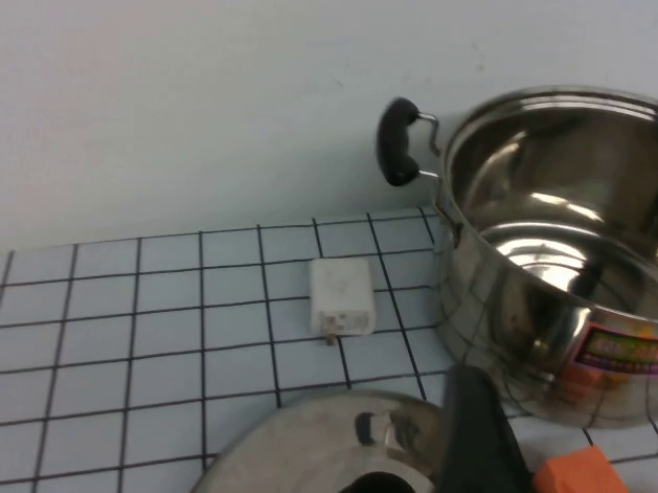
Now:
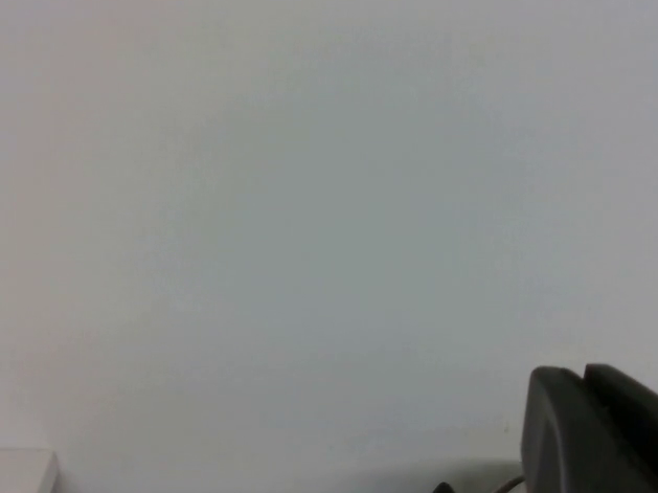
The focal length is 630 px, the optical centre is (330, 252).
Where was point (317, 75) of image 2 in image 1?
out of view
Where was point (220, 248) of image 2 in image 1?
out of view
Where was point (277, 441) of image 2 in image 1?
[164, 108]
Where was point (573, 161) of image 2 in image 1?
out of view
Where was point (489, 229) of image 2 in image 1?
out of view
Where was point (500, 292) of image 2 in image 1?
out of view
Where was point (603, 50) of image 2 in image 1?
out of view
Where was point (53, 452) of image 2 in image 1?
out of view
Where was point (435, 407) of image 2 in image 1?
[376, 34]
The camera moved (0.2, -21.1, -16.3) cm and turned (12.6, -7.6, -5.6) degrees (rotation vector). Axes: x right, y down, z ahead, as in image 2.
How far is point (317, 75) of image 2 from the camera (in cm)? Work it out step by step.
Same point in image 1: out of view, so can't triangulate
Depth ≈ 50.5 cm
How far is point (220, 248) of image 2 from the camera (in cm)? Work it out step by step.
Same point in image 1: out of view, so can't triangulate
Depth ≈ 57.6 cm
